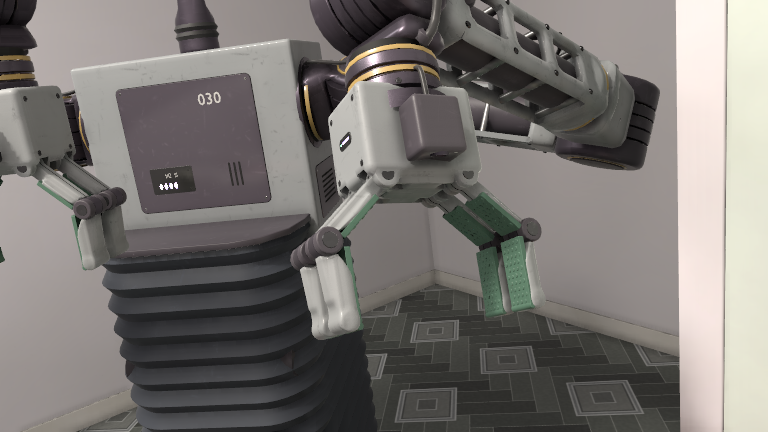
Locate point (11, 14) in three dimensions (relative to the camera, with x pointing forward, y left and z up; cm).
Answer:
(46.9, 29.3, 15.9)

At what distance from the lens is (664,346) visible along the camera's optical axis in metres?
2.227

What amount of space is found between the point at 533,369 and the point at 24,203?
1.906 m

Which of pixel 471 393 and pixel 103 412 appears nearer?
pixel 471 393

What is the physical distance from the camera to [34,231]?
2.071m

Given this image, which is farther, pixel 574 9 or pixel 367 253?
pixel 367 253

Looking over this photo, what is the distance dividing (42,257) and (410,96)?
2.139 metres

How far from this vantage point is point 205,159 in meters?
0.887

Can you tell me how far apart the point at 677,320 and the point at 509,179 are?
887 millimetres

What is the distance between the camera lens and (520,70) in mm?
503

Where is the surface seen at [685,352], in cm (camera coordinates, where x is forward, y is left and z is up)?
(48.4, -24.5, -11.1)

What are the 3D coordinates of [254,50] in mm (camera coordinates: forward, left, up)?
(837, 182, 232)

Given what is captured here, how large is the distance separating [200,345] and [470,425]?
132.7 centimetres

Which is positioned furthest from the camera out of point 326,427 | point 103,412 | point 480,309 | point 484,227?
point 480,309

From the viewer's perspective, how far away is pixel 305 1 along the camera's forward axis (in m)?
2.594

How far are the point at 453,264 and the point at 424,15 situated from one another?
2760 mm

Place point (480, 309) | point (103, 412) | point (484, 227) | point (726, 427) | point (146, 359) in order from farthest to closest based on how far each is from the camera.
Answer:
point (480, 309) > point (103, 412) > point (146, 359) > point (726, 427) > point (484, 227)

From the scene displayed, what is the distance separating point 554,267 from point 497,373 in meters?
0.583

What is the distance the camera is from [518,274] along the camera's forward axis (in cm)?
37.9

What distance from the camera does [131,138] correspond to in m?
0.894

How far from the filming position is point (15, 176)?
2.019 meters

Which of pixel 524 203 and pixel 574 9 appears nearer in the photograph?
pixel 574 9

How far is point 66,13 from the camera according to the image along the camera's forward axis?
2055 millimetres
